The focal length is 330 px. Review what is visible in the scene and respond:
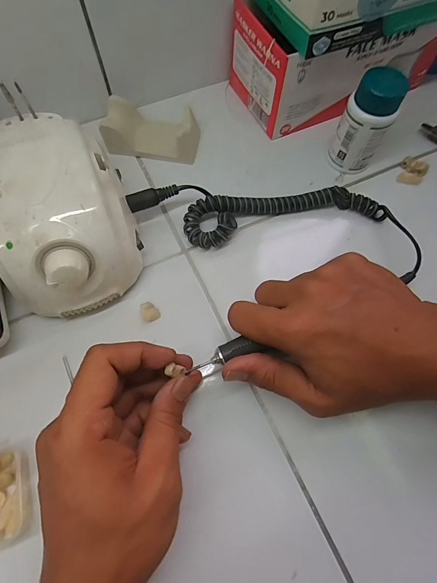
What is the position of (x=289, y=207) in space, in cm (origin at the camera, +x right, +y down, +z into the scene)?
(6.7, -7.9, 30.8)

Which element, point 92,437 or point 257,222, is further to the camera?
point 257,222

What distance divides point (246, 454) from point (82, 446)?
123 mm

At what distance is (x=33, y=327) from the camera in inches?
10.47

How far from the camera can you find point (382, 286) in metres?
0.217

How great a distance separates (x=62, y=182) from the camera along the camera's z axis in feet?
0.747

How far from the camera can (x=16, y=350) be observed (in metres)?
0.262

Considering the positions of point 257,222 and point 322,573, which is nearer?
point 322,573

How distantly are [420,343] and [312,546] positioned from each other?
15.1cm

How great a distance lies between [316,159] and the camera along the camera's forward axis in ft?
1.126

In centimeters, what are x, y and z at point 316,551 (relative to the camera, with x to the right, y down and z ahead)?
(6.4, 17.1, 21.4)

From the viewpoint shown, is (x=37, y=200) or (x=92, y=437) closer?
(x=92, y=437)

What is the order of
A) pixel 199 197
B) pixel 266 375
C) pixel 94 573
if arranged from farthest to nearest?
pixel 199 197
pixel 266 375
pixel 94 573

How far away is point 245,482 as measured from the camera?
0.233 metres

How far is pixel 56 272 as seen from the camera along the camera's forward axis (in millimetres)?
217

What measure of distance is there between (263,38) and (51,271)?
268 millimetres

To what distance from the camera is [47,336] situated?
267mm

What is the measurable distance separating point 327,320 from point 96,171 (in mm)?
196

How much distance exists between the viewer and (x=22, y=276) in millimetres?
227

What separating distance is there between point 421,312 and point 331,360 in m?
0.071

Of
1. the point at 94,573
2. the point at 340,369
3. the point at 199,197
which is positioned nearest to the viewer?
the point at 94,573

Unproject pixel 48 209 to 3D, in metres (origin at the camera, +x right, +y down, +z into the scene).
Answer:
(-0.116, -0.056, 0.222)

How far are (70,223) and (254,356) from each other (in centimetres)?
15.6
